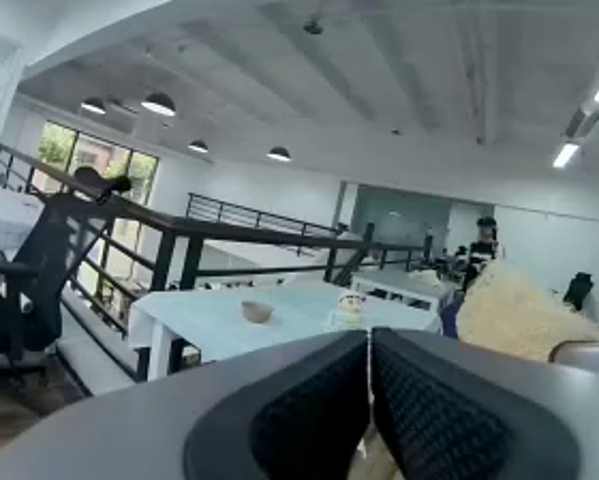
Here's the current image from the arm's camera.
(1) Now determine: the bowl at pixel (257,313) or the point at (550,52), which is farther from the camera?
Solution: the point at (550,52)
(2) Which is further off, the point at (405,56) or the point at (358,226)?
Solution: The point at (358,226) is farther.
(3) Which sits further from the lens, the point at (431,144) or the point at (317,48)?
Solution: The point at (431,144), by depth.
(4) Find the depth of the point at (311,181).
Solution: Approximately 6.95 m.
